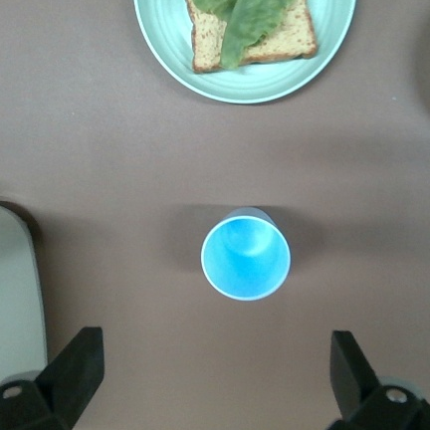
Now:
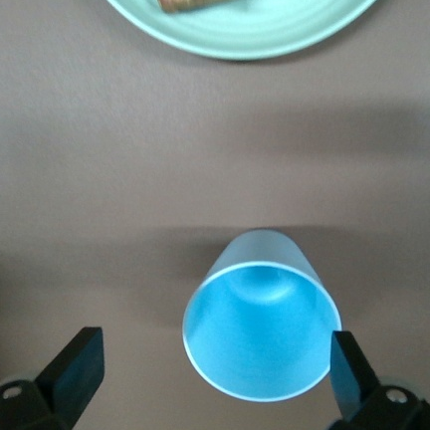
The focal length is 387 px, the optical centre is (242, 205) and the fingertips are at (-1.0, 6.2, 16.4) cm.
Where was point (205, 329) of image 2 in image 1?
[211, 261]
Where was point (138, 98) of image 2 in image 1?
[174, 121]
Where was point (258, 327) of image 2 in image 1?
[243, 267]
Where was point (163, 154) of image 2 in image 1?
[188, 157]
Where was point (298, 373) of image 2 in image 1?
[266, 286]
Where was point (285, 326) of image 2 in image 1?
[259, 267]
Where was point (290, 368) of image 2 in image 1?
[261, 284]
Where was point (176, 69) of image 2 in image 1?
[199, 105]
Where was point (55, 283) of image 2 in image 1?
[110, 239]
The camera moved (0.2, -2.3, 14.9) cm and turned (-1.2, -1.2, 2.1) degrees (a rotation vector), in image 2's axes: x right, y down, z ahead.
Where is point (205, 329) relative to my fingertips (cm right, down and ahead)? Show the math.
Same point in image 1: (211, 261)
Lens distortion: small
With the camera's turn undone = (211, 261) rotated by (1.2, 1.2, -2.1) degrees = (221, 254)
Shift in y = 254 - 329 = -75 px
Pixels from centre = 254 - 205 = 49 px
Depth = (focal length * move down - pixels from centre * move ahead) / shift = (387 * (-2.3) - 49 * 14.9) / (-75) = (-890.1 - 730.1) / (-75) = -1620.2 / (-75) = 21.6 cm
Right of the camera = (x - centre x) * depth / focal length = (205 - 242) * 21.6 / 387 = -2.1 cm
Down from the camera = (y - centre y) * depth / focal length = (329 - 205) * 21.6 / 387 = 6.9 cm
Offset = (right, down, depth) - fingertips = (-2.1, 6.9, 21.6) - (-1.0, 6.2, 16.4) = (-1.1, 0.7, 5.2) cm
Is that point where the fingertips would close? no
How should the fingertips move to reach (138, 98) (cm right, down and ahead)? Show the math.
Same point in image 1: (174, 121)
Lens distortion: small
With the camera's turn undone = (174, 121) rotated by (1.2, 1.2, -2.1) degrees = (179, 115)
Shift in x = 179 - 138 = 41 px
Pixels from centre = 179 - 242 = -63 px
Depth = (focal length * move right - pixels from centre * move ahead) / shift = (387 * 0.2 - (-63) * 14.9) / 41 = (77.4 - (-938.7)) / 41 = 1016.1 / 41 = 24.8 cm
Right of the camera = (x - centre x) * depth / focal length = (138 - 242) * 24.8 / 387 = -6.7 cm
Down from the camera = (y - centre y) * depth / focal length = (98 - 205) * 24.8 / 387 = -6.9 cm
Offset = (right, down, depth) - fingertips = (-6.7, -6.9, 24.8) - (-1.0, 6.2, 16.4) = (-5.7, -13.1, 8.4) cm
Is that point where the fingertips would close? no
